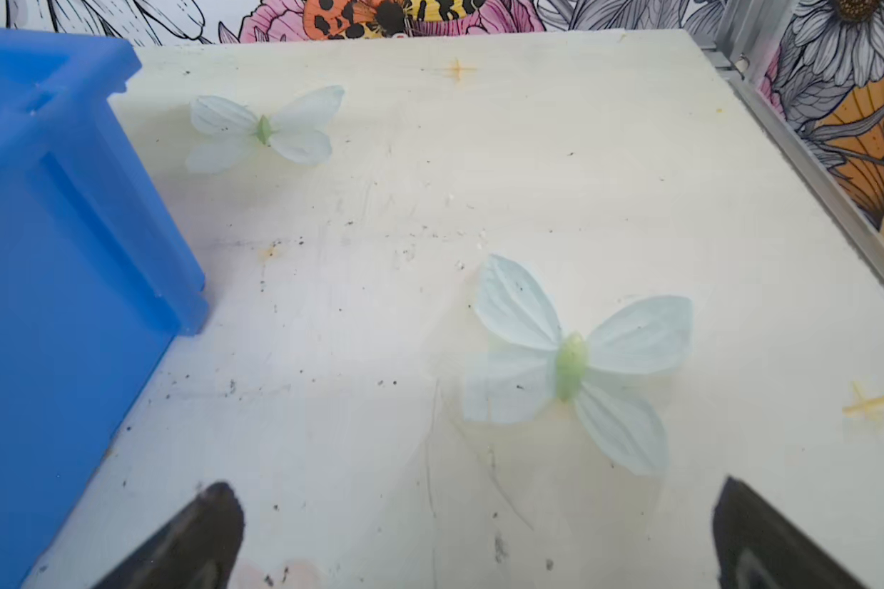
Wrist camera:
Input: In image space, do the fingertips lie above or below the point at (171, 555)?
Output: Above.
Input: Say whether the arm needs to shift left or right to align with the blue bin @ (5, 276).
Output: Left.
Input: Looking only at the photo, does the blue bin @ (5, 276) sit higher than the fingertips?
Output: Yes.
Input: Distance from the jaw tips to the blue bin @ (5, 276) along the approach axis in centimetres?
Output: 5.5 cm.
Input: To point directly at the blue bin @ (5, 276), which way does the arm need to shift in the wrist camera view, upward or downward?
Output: Up.
